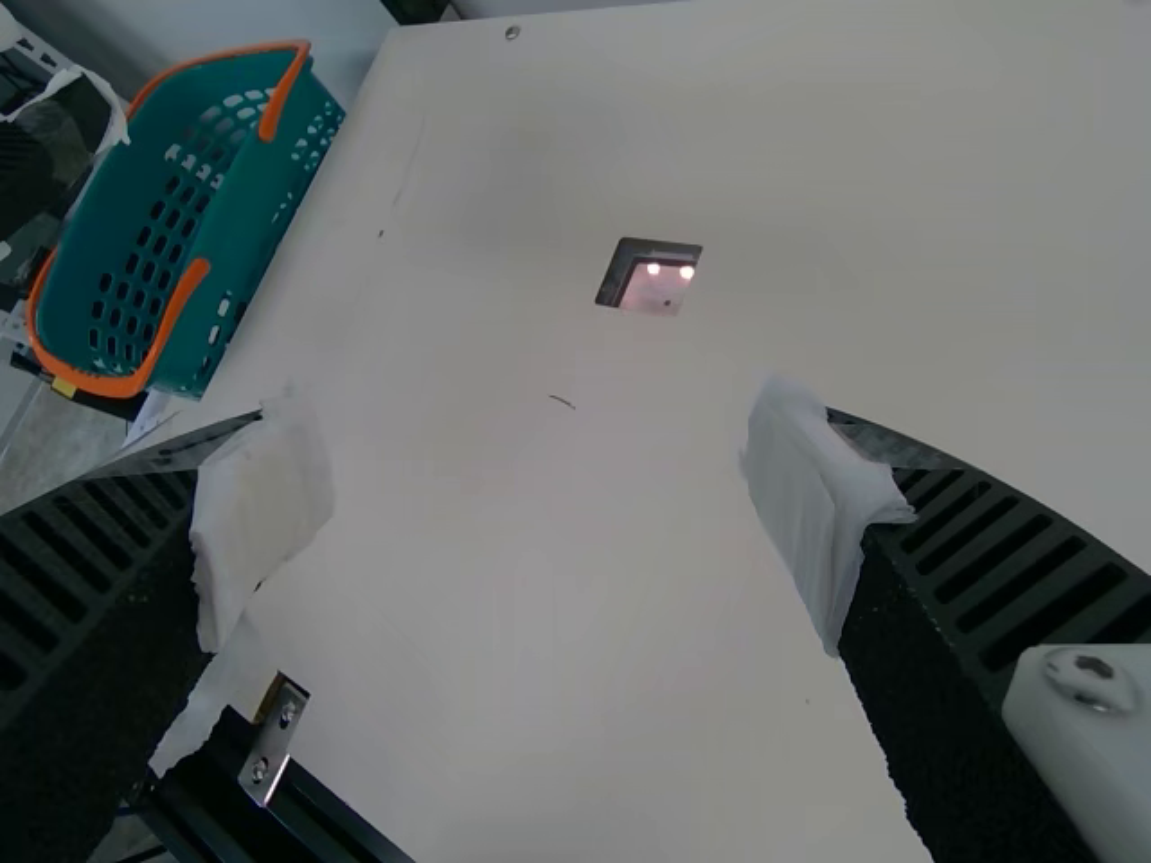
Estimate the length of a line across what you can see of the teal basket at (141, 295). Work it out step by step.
Real size: about 37.8 cm
Edge pixels: (92, 391), (268, 45)
Apparent size = sqrt((268 - 92)^2 + (391 - 45)^2) = 388 px
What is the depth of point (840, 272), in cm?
39.0
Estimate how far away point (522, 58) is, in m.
0.574
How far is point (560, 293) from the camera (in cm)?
47.8
